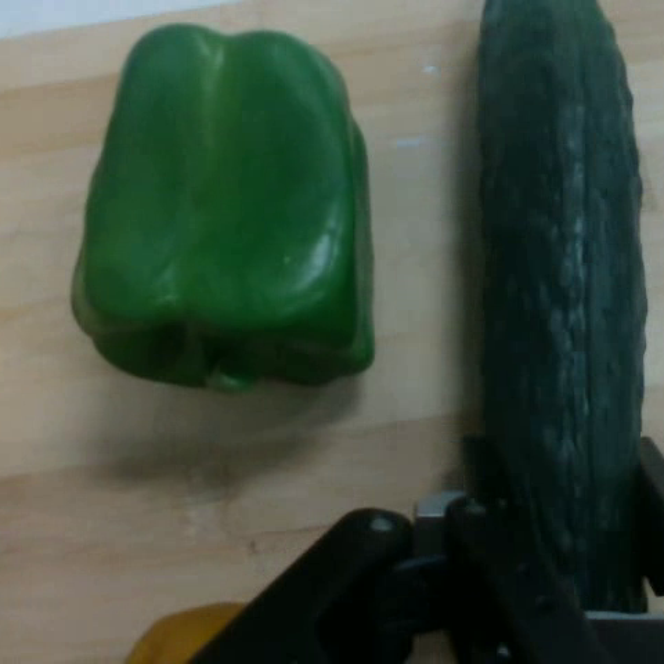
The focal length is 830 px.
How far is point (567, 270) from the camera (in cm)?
16.0
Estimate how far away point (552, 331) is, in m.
0.16
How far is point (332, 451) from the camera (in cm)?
21.4
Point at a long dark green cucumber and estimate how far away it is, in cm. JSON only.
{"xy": [565, 305], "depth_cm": 15.8}
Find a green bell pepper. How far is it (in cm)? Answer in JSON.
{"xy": [227, 208], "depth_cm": 17.0}
